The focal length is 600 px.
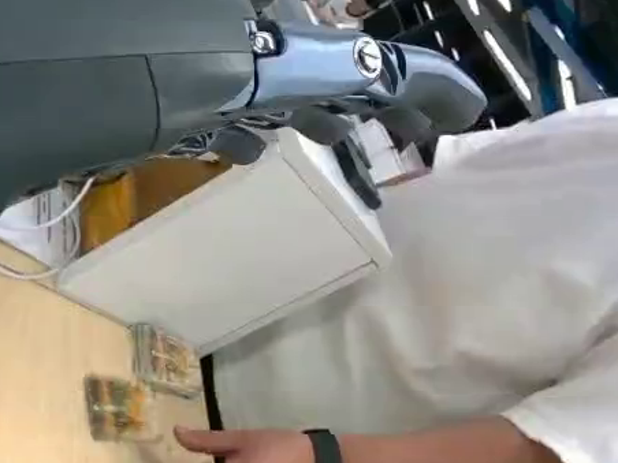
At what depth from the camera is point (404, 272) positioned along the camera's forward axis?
26.28 inches

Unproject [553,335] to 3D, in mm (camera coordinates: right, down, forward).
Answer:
(239, 102, 567)

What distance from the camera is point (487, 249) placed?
0.624 metres

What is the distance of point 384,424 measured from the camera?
646 mm

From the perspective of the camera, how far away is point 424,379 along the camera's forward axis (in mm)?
624

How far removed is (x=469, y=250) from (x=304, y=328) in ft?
0.705

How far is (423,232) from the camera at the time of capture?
672 millimetres

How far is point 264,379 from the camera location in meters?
0.712

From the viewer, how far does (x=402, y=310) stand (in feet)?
2.145

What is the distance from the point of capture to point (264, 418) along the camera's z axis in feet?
2.314

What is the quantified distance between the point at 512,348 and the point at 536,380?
41 millimetres

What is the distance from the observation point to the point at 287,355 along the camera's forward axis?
0.704 m

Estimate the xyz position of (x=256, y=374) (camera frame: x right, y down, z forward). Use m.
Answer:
(-0.064, 0.175, 0.718)

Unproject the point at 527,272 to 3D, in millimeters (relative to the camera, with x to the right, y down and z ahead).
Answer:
(221, 42, 593)
